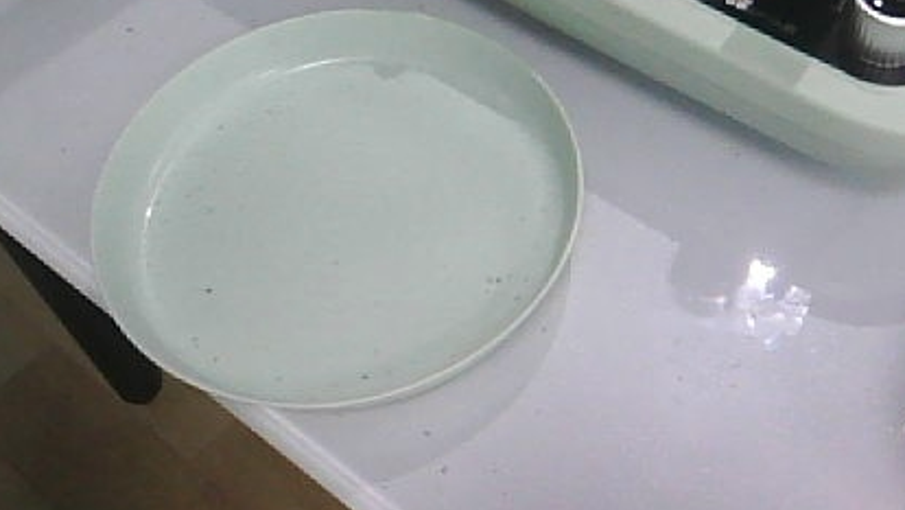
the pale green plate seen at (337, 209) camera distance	16.8 in.
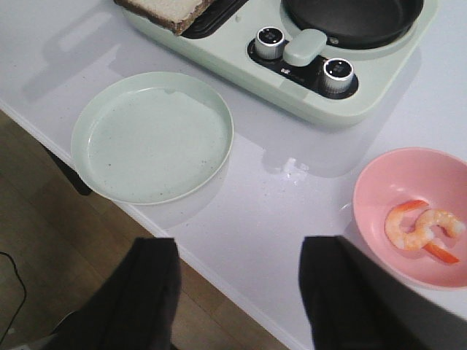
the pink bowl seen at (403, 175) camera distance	14.3 in.
